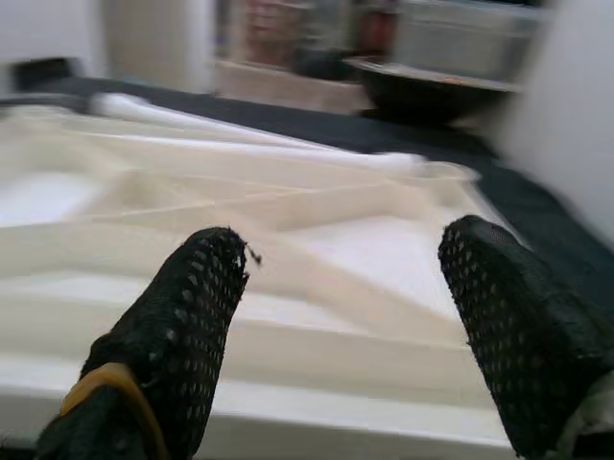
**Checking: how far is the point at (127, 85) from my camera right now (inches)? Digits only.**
30.1

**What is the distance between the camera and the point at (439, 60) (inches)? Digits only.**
33.2

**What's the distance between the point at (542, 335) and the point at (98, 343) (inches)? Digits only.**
2.8

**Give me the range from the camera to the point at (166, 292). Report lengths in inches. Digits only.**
2.7

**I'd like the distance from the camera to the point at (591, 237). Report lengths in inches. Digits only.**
16.4

